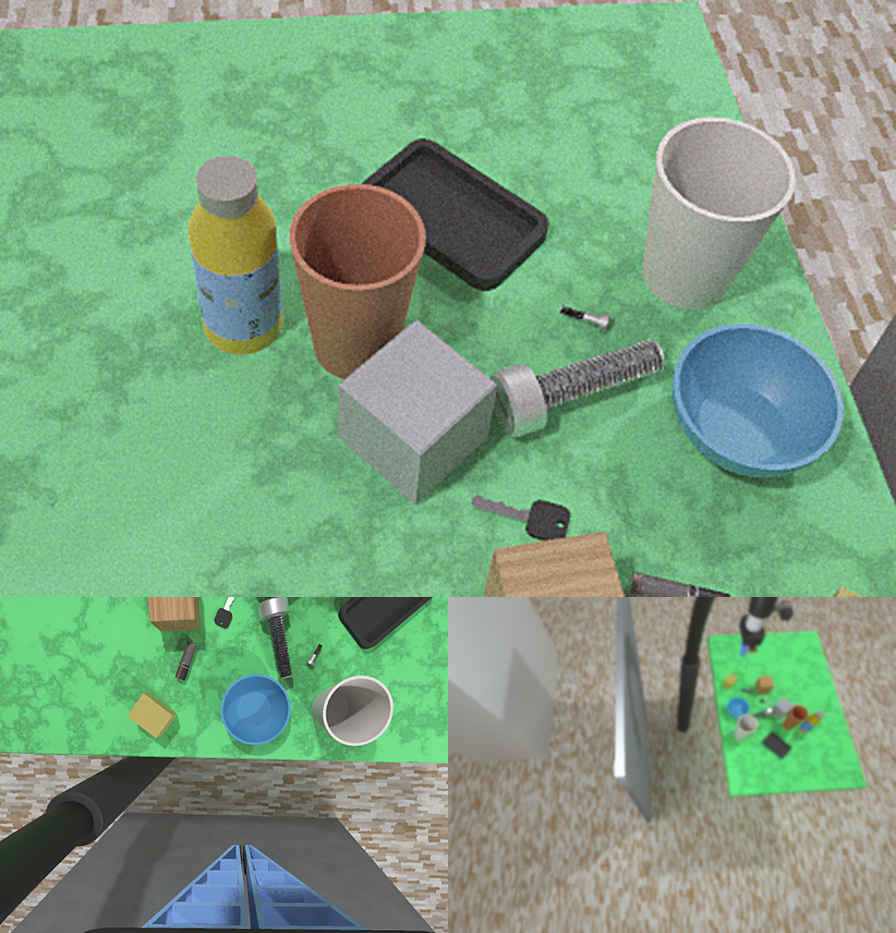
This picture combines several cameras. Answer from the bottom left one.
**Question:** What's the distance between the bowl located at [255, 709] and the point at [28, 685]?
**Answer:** About 33.2 cm

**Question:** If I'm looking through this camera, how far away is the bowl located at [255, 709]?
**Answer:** About 43.0 cm

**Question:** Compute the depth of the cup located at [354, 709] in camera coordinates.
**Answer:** About 41.0 cm

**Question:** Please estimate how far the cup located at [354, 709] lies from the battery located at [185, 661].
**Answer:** About 23.9 cm

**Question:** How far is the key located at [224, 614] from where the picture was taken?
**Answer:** About 40.5 cm

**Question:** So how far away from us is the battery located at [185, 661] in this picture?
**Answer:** About 40.9 cm

